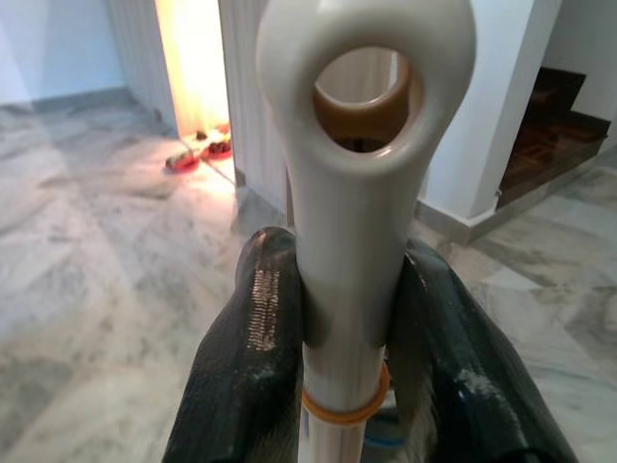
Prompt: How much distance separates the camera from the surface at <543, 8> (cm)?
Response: 96.6

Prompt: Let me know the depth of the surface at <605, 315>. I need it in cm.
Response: 109.2

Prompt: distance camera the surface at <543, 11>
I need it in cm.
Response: 97.3

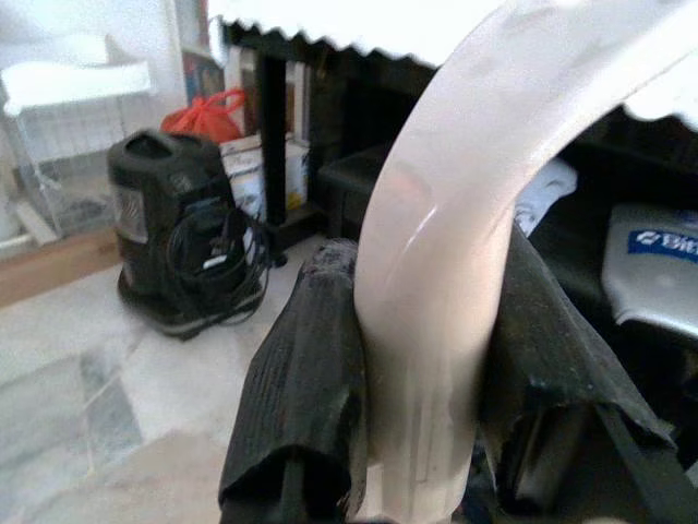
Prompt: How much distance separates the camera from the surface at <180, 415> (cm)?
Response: 85.3

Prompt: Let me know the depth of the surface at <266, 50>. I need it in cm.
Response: 87.7

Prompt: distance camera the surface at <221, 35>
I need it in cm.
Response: 90.2

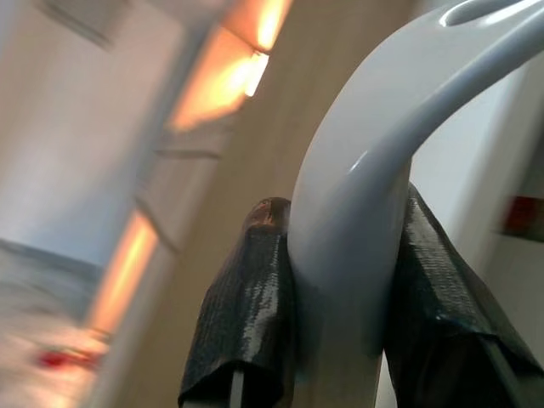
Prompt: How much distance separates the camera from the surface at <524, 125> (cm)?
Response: 88.4

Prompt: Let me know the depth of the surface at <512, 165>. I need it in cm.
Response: 88.8

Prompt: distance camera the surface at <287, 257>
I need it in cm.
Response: 6.6

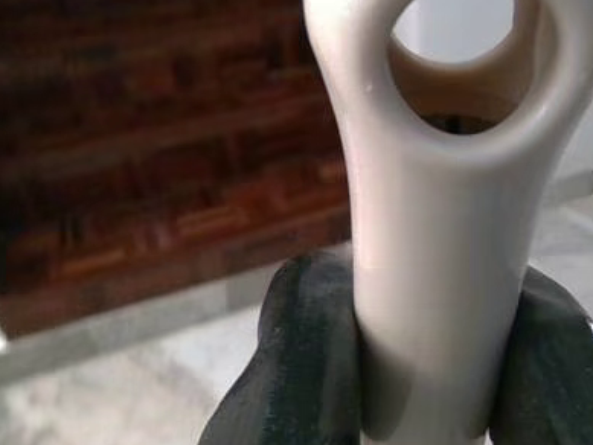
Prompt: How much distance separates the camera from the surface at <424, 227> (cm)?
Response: 6.3

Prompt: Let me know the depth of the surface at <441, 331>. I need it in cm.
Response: 7.0

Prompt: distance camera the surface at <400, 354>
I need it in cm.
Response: 7.4

